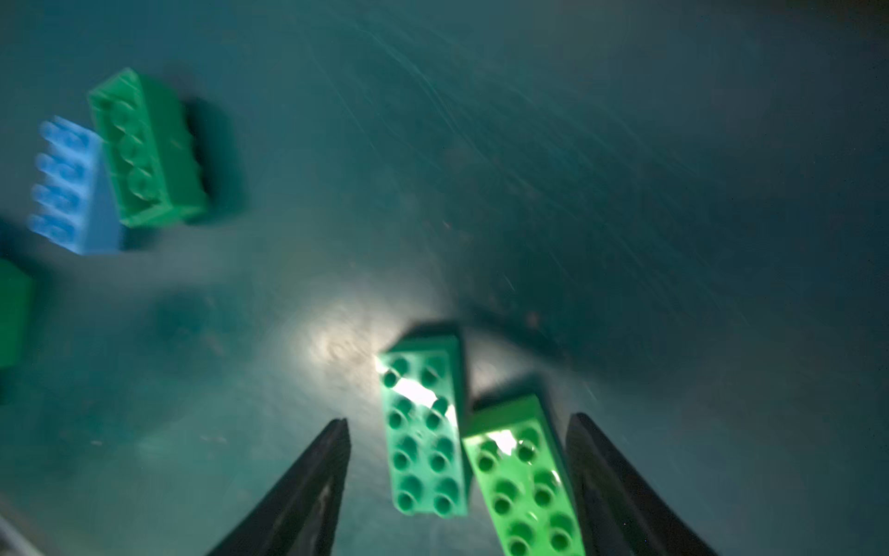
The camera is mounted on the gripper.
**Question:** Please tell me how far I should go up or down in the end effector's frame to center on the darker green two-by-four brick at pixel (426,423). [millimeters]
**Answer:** 24 millimetres down

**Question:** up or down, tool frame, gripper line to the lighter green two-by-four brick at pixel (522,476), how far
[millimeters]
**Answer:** 37 millimetres down

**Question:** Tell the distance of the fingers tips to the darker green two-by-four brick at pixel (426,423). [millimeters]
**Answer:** 33 millimetres

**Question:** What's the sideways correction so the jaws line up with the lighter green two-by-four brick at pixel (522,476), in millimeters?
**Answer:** 31 millimetres right

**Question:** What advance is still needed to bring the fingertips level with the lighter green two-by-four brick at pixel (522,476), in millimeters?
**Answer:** 10 millimetres

